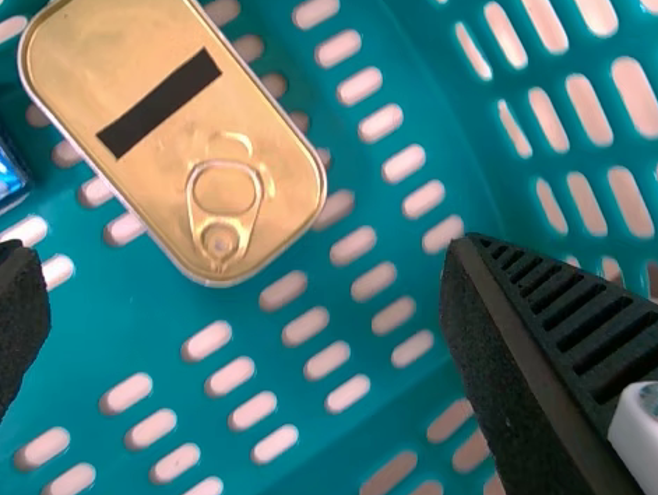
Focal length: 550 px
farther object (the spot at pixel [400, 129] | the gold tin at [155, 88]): The spot at pixel [400, 129].
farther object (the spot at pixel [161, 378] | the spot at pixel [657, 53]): The spot at pixel [161, 378].
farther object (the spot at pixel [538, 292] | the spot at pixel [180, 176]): The spot at pixel [180, 176].
